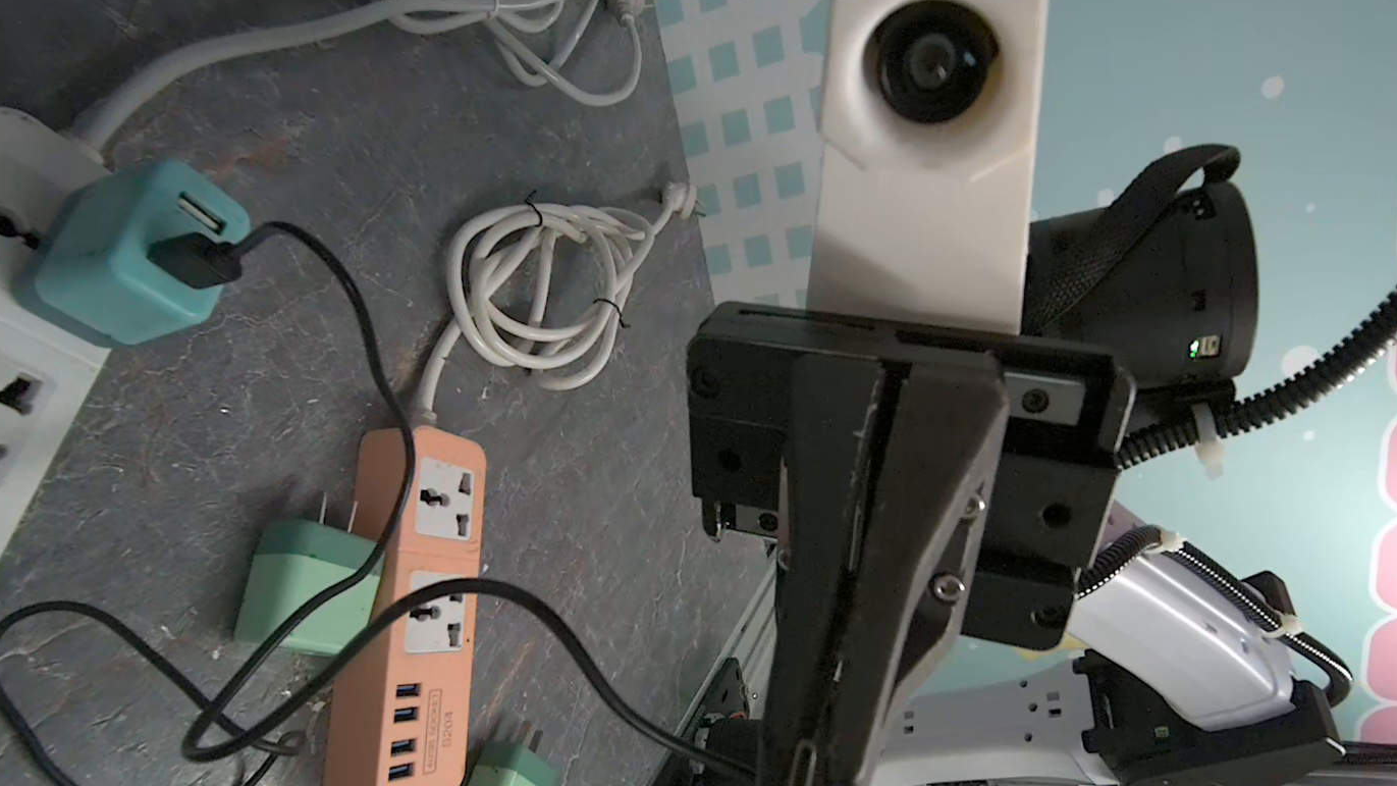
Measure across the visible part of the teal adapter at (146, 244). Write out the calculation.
Real span ≈ 5.4 cm
Opposite edges: (89, 340), (192, 170)
Span in the image = √((192 − 89)² + (340 − 170)²) = 199 px
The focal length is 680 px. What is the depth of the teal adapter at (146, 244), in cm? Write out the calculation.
Distance = focal length × real span ÷ span in the image = 680 × 5.4 ÷ 199 = 18.5 cm
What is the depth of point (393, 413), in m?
0.340
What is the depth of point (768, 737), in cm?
11.6
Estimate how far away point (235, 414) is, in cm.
27.1
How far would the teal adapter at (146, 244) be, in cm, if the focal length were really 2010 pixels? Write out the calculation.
Distance = focal length × real span ÷ span in the image = 2010 × 5.4 ÷ 199 = 54.5 cm
